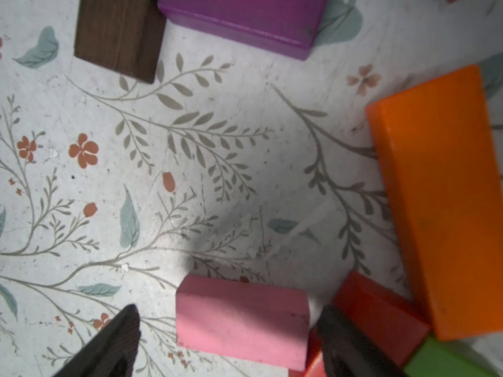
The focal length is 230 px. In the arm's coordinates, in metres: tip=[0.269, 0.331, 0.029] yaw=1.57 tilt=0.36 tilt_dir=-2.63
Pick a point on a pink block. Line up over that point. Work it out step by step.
Pink block: at (241, 320)
Going straight down, the gripper lands at: (236, 309)
Error right in the picture ≈ 0.002 m
Error up in the picture ≈ -0.005 m
Picture right, in the arm's axes = (cos(yaw), sin(yaw)) = (cos(1.57), sin(1.57)) = (0.001, 1.000)
Picture up, in the arm's axes = (-sin(yaw), cos(yaw)) = (-1.000, 0.001)
Move = error right * picture right + error up * picture up = 0.002 * (0.001, 1.000) + (-0.005) * (-1.000, 0.001) = (0.005, 0.002) m
New position = tip + move = (0.269, 0.331) + (0.005, 0.002) = (0.274, 0.333) m
Distance to move = sqrt(0.005^2 + 0.002^2) = 0.005 m
Lined up already (within 0.02 m)? 0.005 < 0.02, so yes
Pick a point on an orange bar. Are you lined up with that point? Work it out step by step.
Orange bar: at (430, 124)
Going straight down, the gripper lands at: (236, 309)
Error right in the picture ≈ 0.065 m
Error up in the picture ≈ 0.073 m
Picture right, in the arm's axes = (cos(yaw), sin(yaw)) = (cos(1.57), sin(1.57)) = (0.001, 1.000)
Picture up, in the arm's axes = (-sin(yaw), cos(yaw)) = (-1.000, 0.001)
Move = error right * picture right + error up * picture up = 0.065 * (0.001, 1.000) + 0.073 * (-1.000, 0.001) = (-0.073, 0.065) m
New position = tip + move = (0.269, 0.331) + (-0.073, 0.065) = (0.196, 0.396) m
Distance to move = sqrt((-0.073)^2 + 0.065^2) = 0.098 m
Lined up (within 0.02 m)? 0.098 >= 0.02, so no
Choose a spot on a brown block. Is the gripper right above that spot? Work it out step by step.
Brown block: at (120, 26)
Going straight down, the gripper lands at: (236, 309)
Error right in the picture ≈ -0.046 m
Error up in the picture ≈ 0.109 m
Picture right, in the arm's axes = (cos(yaw), sin(yaw)) = (cos(1.57), sin(1.57)) = (0.001, 1.000)
Picture up, in the arm's axes = (-sin(yaw), cos(yaw)) = (-1.000, 0.001)
Move = error right * picture right + error up * picture up = -0.046 * (0.001, 1.000) + 0.109 * (-1.000, 0.001) = (-0.109, -0.046) m
New position = tip + move = (0.269, 0.331) + (-0.109, -0.046) = (0.160, 0.285) m
Distance to move = sqrt((-0.109)^2 + (-0.046)^2) = 0.118 m
Lined up (within 0.02 m)? 0.118 >= 0.02, so no
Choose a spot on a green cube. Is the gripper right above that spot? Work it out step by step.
Green cube: at (436, 368)
Going straight down, the gripper lands at: (236, 309)
Error right in the picture ≈ 0.079 m
Error up in the picture ≈ -0.013 m
Picture right, in the arm's axes = (cos(yaw), sin(yaw)) = (cos(1.57), sin(1.57)) = (0.001, 1.000)
Picture up, in the arm's axes = (-sin(yaw), cos(yaw)) = (-1.000, 0.001)
Move = error right * picture right + error up * picture up = 0.079 * (0.001, 1.000) + (-0.013) * (-1.000, 0.001) = (0.013, 0.079) m
New position = tip + move = (0.269, 0.331) + (0.013, 0.079) = (0.282, 0.410) m
Distance to move = sqrt(0.013^2 + 0.079^2) = 0.080 m
Lined up (within 0.02 m)? 0.080 >= 0.02, so no
